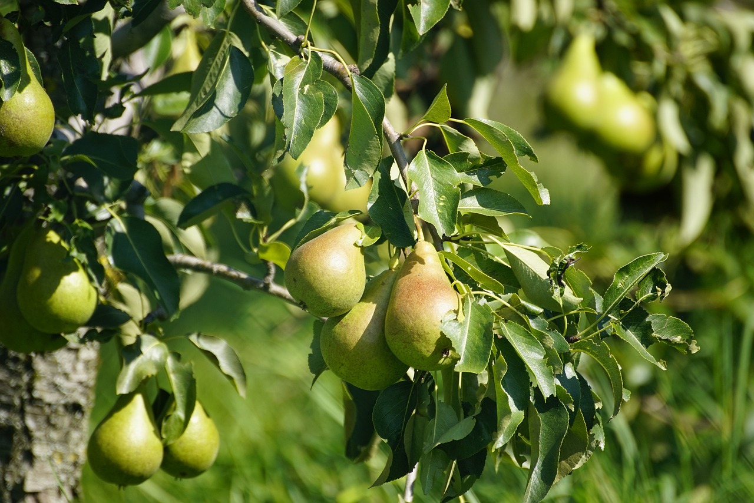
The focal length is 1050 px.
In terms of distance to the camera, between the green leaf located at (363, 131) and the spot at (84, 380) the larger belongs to the spot at (84, 380).
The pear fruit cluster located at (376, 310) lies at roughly 750 mm from the camera.
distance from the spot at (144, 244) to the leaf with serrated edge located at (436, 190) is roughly 306 mm
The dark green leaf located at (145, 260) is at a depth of 909 mm.
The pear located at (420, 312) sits 705 mm from the camera.
